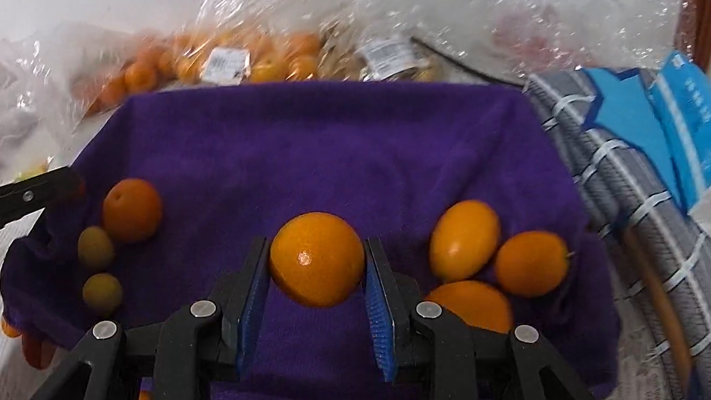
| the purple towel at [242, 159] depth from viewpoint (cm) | 23 |
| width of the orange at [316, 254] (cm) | 3 |
